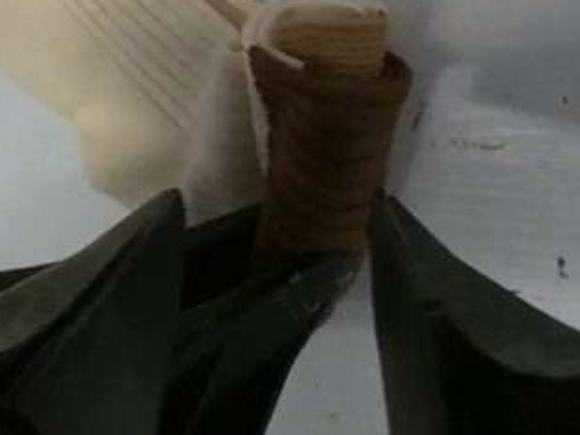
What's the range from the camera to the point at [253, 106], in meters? Around 0.18 meters
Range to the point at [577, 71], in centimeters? Around 15 centimeters
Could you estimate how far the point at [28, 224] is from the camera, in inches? Around 11 inches
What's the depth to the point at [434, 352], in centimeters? Around 8 centimeters
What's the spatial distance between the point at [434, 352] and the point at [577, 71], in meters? Around 0.10 meters
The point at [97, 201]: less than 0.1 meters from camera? No
